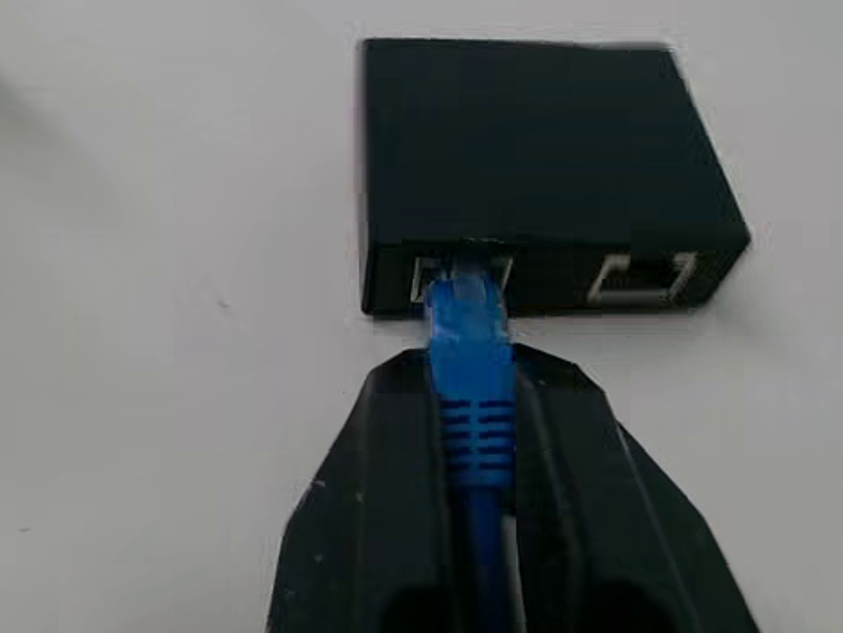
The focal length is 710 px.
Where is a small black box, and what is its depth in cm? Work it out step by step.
Pixel: (538, 163)
Opposite edges: (361, 177), (726, 177)
Apparent size = 726 - 361 = 365 px
True size ≈ 5.7 cm
Distance = focal length * true size / apparent size = 710 * 5.7 / 365 = 11.1 cm
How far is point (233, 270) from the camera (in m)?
0.119
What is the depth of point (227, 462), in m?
0.098
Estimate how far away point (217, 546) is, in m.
0.091
